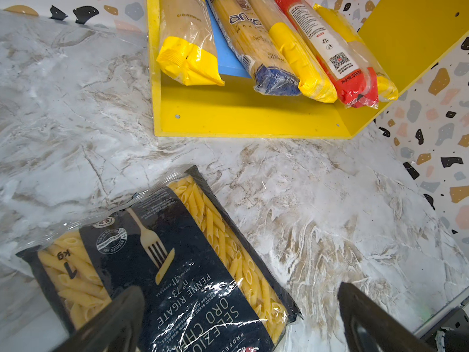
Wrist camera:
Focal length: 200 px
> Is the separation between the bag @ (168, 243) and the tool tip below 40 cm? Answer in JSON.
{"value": true}
